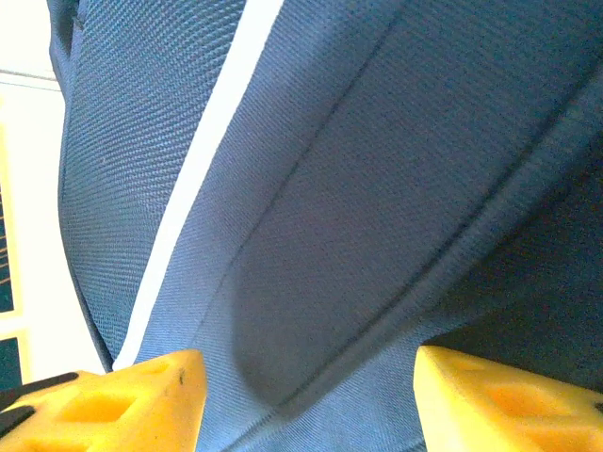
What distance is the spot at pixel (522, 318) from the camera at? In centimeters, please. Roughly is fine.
The spot at pixel (522, 318) sits about 8 centimeters away.

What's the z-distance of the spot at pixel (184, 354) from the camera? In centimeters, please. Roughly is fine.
The spot at pixel (184, 354) sits about 8 centimeters away.

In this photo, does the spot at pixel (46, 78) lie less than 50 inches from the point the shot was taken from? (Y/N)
Y

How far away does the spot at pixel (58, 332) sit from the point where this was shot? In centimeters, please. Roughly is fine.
It's 62 centimeters away.

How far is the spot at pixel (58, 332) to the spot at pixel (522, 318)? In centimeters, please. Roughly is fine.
My estimate is 72 centimeters.

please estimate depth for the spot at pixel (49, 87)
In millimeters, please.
665 millimeters, roughly.

